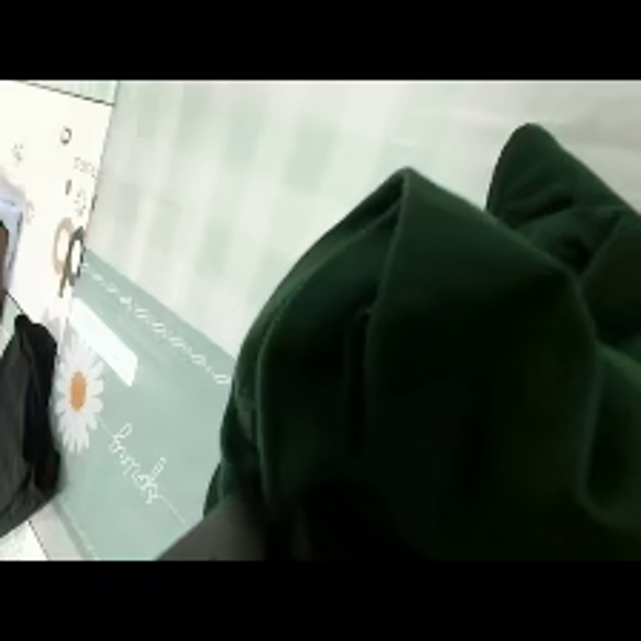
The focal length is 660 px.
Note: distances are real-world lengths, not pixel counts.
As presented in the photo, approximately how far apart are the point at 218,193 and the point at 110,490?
0.936ft

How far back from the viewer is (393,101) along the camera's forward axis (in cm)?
33.1

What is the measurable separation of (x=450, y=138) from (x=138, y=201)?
32.3cm

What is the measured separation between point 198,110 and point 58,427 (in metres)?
0.37

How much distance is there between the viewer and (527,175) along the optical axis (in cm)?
25.8

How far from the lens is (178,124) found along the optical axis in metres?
0.51

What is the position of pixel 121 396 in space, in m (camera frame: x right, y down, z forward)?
(-0.136, 0.034, 0.568)

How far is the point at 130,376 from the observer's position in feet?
1.83

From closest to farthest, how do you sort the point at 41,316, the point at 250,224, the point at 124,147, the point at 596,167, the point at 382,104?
the point at 596,167 → the point at 382,104 → the point at 250,224 → the point at 124,147 → the point at 41,316

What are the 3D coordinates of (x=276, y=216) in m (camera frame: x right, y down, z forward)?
(-0.001, -0.086, 0.402)

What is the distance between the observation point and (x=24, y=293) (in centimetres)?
79.6

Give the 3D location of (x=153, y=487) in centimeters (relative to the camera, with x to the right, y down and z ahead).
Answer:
(-9.9, 10.3, 51.7)

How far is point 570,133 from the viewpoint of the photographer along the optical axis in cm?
25.4

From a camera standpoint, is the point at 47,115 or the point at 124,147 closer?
the point at 124,147

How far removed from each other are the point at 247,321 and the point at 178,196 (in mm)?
140

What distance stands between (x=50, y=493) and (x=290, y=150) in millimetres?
468

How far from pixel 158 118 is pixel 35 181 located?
0.31 metres

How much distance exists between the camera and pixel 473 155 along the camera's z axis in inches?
11.37

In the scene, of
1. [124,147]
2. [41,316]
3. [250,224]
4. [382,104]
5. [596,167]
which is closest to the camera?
[596,167]

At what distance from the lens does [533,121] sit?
267 millimetres

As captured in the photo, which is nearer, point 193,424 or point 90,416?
point 193,424

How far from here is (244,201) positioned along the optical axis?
0.43 meters
